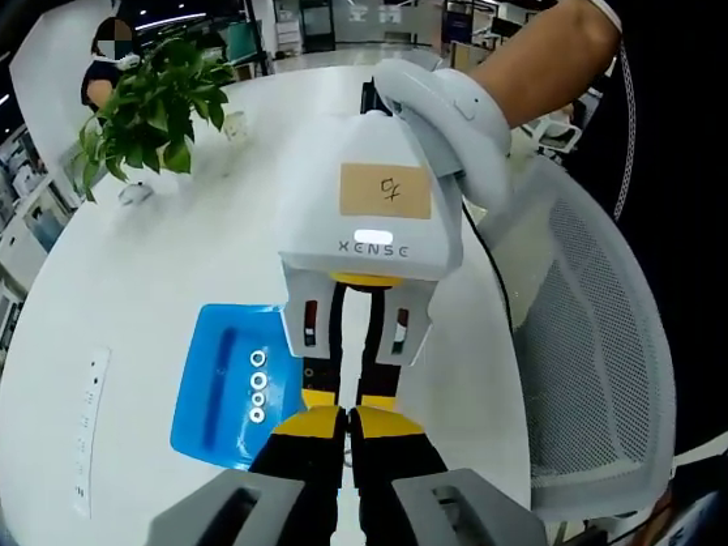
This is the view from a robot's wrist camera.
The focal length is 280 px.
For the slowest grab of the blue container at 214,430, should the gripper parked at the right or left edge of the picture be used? Right.
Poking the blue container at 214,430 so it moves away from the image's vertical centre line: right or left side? Right.
